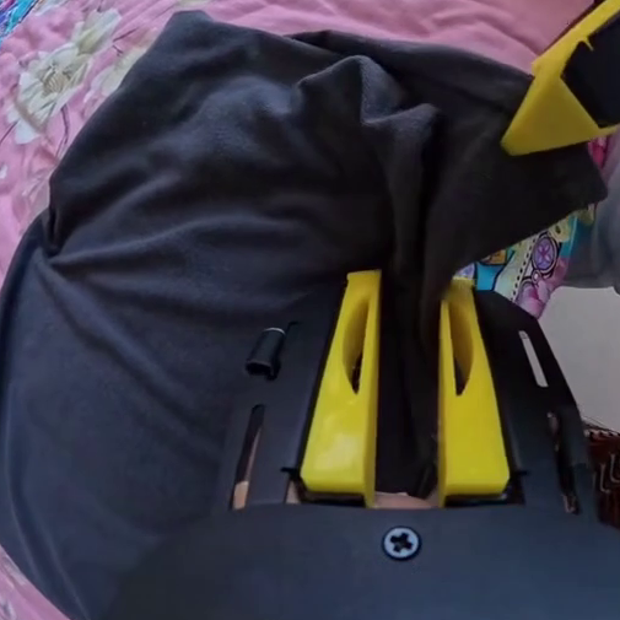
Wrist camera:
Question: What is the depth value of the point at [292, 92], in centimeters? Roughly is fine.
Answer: 15 centimeters.

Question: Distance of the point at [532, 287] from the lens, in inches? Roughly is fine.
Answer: 8 inches.

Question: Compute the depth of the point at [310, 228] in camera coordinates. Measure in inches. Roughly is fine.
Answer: 6 inches.

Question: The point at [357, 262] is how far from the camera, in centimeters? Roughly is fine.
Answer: 15 centimeters.

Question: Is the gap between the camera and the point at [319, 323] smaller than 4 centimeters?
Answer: No.

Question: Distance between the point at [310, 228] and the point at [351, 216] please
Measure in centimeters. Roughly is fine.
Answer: 2 centimeters.

